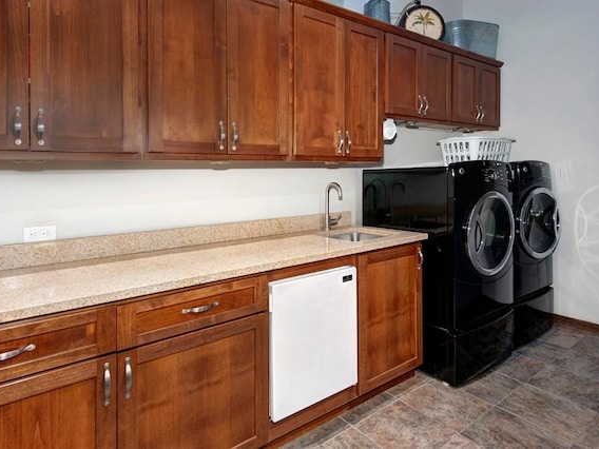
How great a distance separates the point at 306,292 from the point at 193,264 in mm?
534

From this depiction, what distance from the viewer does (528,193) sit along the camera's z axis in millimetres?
3001

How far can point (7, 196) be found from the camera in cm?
175

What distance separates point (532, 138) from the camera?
3499 millimetres

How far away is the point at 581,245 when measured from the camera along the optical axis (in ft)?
10.8

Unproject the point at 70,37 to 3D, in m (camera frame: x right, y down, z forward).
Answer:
(-0.88, -0.72, 1.56)

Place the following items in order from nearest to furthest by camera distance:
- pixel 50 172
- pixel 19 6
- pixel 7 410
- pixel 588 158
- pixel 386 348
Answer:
pixel 7 410, pixel 19 6, pixel 50 172, pixel 386 348, pixel 588 158

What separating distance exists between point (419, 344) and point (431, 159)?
173 centimetres

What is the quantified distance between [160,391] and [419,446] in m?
1.25

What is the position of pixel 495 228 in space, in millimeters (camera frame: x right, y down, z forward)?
(1319, 25, 2684)

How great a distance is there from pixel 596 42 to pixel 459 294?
2404mm

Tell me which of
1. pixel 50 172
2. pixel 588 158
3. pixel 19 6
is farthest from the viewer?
pixel 588 158

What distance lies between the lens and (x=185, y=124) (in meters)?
1.86

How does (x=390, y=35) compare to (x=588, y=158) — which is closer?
(x=390, y=35)

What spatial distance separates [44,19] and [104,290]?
3.36 ft

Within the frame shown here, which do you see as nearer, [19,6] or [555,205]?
[19,6]

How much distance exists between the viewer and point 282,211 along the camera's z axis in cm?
266

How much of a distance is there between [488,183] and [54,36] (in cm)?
239

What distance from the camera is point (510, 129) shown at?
3.63m

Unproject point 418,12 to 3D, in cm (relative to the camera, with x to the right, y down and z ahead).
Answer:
(90, -161, 303)

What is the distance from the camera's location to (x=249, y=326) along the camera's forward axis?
5.65ft

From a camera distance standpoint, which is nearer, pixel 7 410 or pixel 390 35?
pixel 7 410

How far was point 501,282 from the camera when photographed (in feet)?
8.87
